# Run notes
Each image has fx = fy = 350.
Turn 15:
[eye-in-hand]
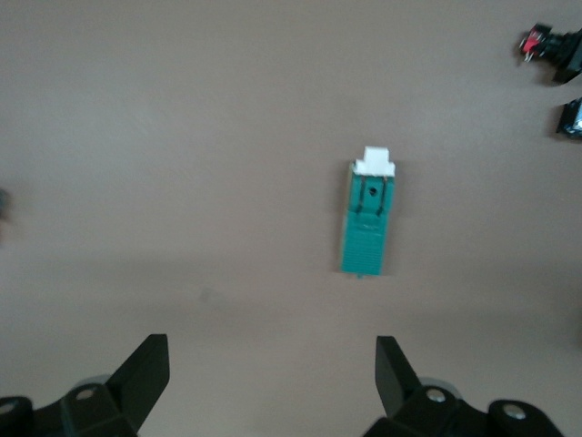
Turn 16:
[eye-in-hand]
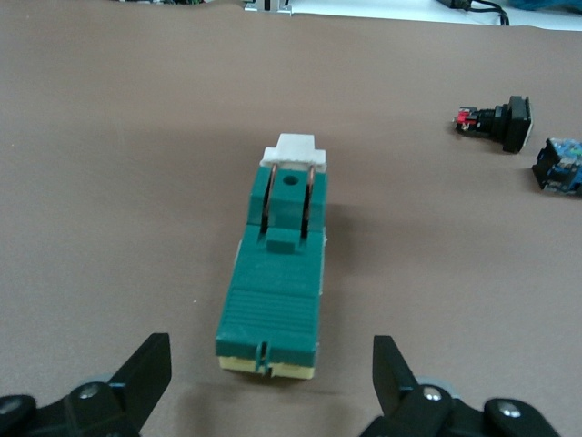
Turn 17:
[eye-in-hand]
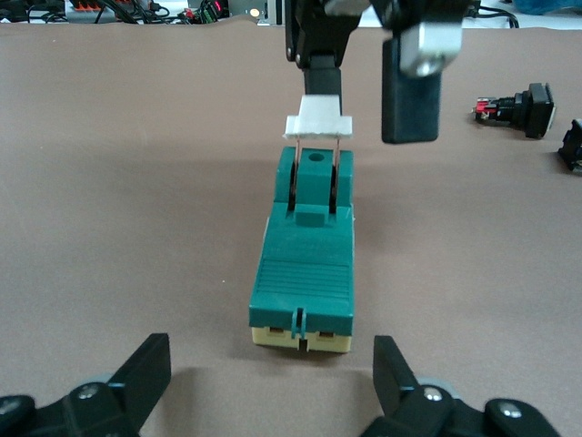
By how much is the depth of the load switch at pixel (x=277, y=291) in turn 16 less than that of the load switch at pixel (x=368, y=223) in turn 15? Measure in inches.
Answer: 8.5
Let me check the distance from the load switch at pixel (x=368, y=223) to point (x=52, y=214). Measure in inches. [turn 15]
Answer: 15.3
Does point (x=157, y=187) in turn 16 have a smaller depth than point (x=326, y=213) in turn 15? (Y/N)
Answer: Y
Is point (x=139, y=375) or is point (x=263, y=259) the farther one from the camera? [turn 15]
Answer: point (x=263, y=259)
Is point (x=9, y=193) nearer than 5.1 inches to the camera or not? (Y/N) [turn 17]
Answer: N
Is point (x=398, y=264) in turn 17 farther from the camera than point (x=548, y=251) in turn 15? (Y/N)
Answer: N
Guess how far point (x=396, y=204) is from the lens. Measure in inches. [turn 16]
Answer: 10.3
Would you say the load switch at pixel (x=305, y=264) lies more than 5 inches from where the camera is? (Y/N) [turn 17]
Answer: Y
